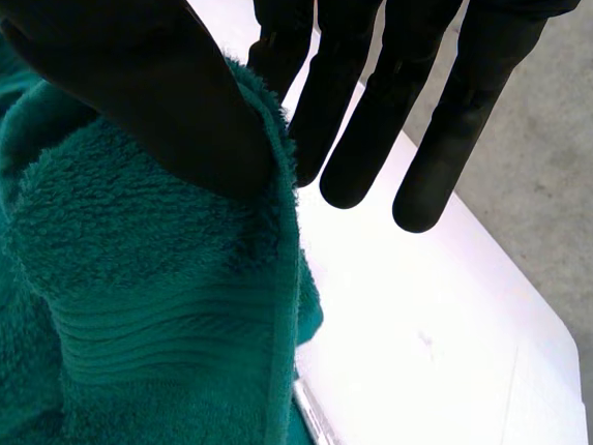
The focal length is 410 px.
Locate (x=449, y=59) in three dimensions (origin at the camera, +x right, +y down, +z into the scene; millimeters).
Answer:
(248, -264, 657)

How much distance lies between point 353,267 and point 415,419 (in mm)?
134

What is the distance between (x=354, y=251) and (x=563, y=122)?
43.7 centimetres

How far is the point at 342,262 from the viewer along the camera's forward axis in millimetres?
374

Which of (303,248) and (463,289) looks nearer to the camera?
(303,248)

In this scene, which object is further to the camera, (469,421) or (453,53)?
(453,53)

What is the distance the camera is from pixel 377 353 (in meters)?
0.333

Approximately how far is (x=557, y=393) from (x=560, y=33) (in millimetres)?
488

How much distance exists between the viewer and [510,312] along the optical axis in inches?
22.06

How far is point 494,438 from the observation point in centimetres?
36.7

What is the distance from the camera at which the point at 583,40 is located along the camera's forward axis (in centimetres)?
56.6

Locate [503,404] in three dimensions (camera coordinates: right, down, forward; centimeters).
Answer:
(20.8, 18.3, 41.0)

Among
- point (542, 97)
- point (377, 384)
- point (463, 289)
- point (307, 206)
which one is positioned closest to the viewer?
point (377, 384)

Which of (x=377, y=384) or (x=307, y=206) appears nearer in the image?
(x=377, y=384)

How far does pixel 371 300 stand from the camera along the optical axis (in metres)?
0.369

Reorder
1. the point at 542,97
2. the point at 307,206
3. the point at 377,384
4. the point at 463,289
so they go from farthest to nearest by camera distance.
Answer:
the point at 542,97, the point at 463,289, the point at 307,206, the point at 377,384

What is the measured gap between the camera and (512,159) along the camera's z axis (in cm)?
65.5

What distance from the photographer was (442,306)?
444 mm

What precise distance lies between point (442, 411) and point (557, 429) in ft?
0.680

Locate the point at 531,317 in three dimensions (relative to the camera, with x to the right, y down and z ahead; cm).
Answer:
(34.3, 13.9, 59.7)

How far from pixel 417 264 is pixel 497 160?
316 mm

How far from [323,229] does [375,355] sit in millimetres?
121

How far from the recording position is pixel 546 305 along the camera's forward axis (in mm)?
677
